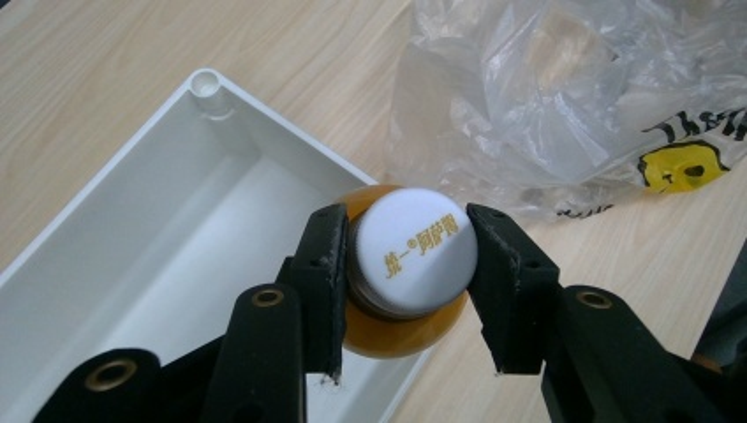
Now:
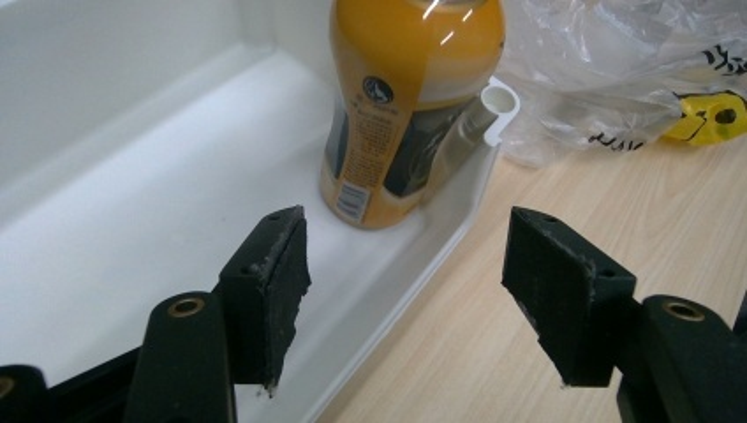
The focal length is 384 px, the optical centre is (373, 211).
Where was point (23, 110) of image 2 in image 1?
[70, 289]
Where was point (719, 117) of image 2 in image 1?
[688, 171]
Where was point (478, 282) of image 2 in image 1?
[458, 359]
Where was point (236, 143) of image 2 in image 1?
[242, 261]
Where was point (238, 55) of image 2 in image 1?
[228, 168]
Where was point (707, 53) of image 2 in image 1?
[667, 130]
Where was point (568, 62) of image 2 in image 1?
[526, 170]
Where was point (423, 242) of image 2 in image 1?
hidden
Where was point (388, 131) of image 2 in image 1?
hidden
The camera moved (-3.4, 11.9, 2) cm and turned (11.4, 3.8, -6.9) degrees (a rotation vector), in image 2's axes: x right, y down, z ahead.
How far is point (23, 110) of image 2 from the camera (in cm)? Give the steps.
Match in image 1: (70, 289)
Lens distortion: small
Corrected for the turn = (70, 289) rotated by (-11.4, -3.8, 6.9) degrees = (-6, 336)
Parallax in y = 336 − 110 = 226 px
Pixels from centre = 336 − 211 = 125 px
Depth = (focal length × move down − pixels from centre × move ahead) ÷ parallax = (384 × 11.9 − 125 × 2) ÷ 226 = (4569.6 − 250) ÷ 226 = 4319.6 ÷ 226 = 19.1 cm
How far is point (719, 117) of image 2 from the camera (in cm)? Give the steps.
Match in image 1: (688, 171)
Lens distortion: small
Corrected for the turn = (688, 171) rotated by (-11.4, -3.8, 6.9) degrees = (648, 283)
Parallax in y = 283 − 117 = 166 px
Pixels from centre = 283 − 211 = 72 px
Depth = (focal length × move down − pixels from centre × move ahead) ÷ parallax = (384 × 11.9 − 72 × 2) ÷ 166 = (4569.6 − 144) ÷ 166 = 4425.6 ÷ 166 = 26.7 cm
